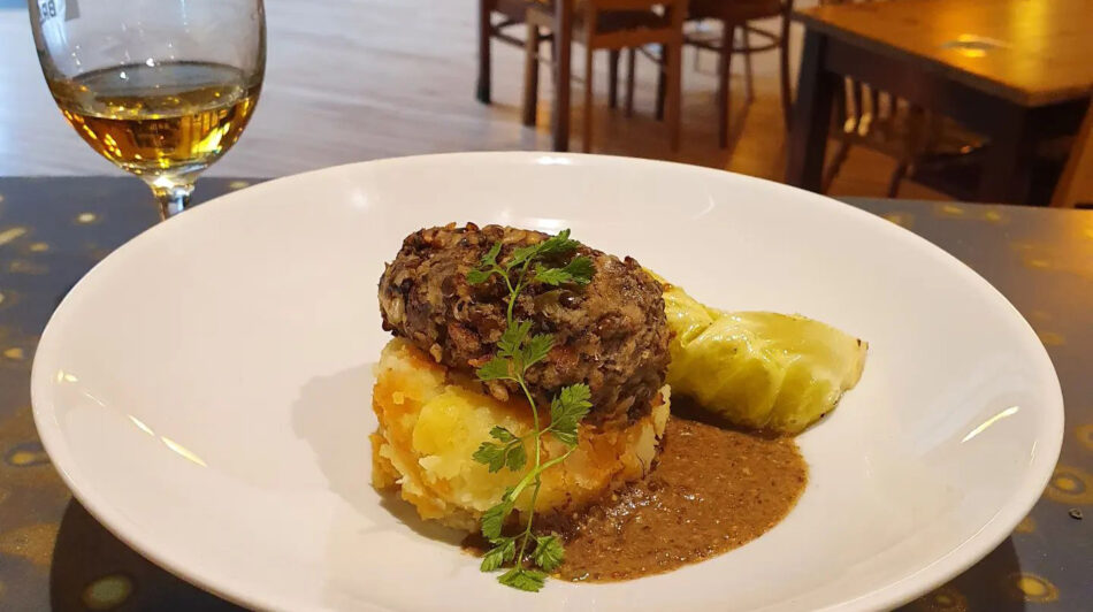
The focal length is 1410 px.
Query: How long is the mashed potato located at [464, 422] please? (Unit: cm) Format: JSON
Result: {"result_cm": 7.2}
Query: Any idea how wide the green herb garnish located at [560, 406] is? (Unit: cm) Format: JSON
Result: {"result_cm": 3.0}
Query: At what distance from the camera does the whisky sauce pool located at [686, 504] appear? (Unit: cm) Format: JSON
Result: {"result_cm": 38.9}
